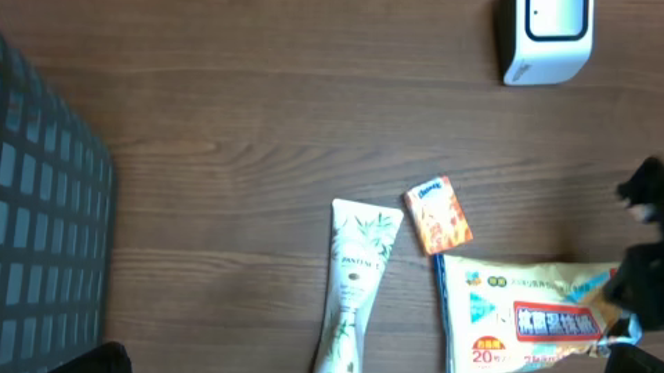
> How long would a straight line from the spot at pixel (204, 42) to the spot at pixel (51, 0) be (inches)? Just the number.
7.2
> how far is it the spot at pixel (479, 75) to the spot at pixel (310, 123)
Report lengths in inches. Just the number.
8.4
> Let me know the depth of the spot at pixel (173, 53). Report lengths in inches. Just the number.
21.2
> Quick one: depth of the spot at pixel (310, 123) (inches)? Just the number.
20.7
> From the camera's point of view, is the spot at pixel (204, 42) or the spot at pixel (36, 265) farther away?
spot at pixel (204, 42)
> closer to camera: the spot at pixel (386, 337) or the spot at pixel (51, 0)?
spot at pixel (386, 337)
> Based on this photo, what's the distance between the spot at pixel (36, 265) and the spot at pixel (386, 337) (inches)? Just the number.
12.7
